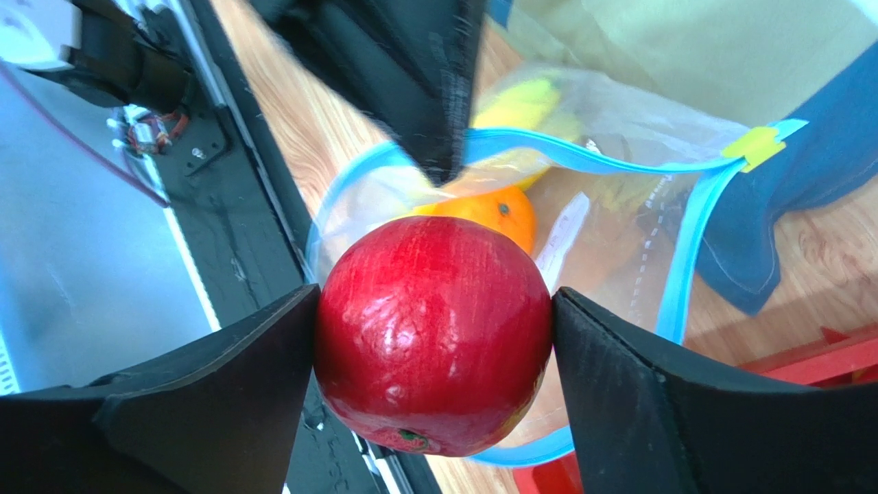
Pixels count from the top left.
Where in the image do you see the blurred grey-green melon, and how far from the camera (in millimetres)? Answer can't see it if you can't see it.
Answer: can't see it
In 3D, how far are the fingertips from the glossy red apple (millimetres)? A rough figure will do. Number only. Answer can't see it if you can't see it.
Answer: 42
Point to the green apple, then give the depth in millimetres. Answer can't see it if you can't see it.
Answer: can't see it
